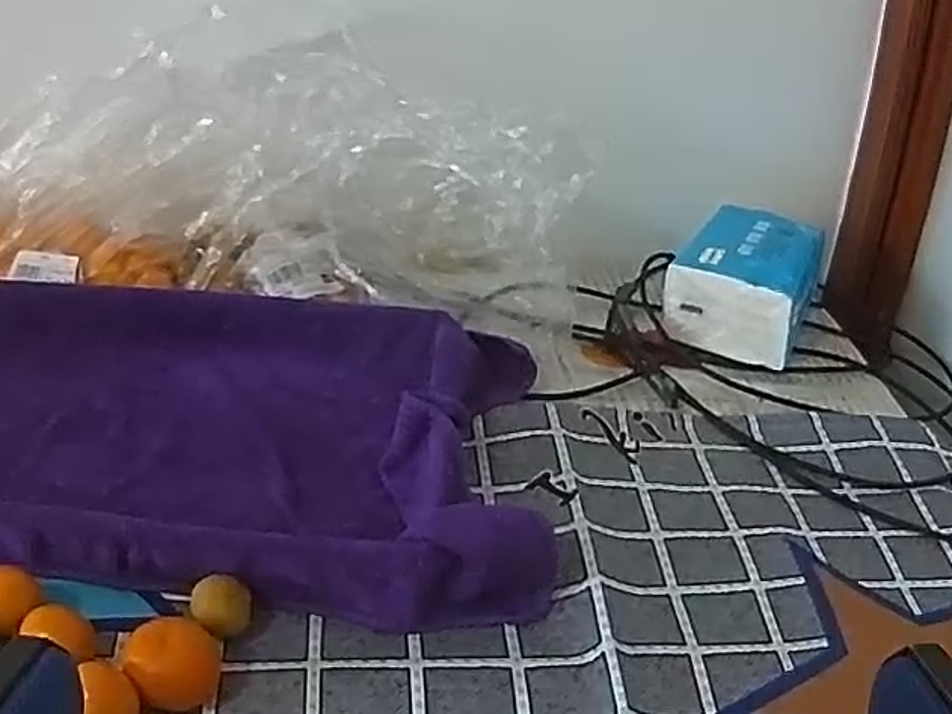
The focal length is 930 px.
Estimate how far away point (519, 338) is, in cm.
59.8
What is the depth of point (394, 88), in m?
0.630
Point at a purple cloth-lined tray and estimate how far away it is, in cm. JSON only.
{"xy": [85, 432], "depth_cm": 47.9}
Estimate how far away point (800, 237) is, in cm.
65.7
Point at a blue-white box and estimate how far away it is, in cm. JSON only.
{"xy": [740, 289], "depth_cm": 58.6}
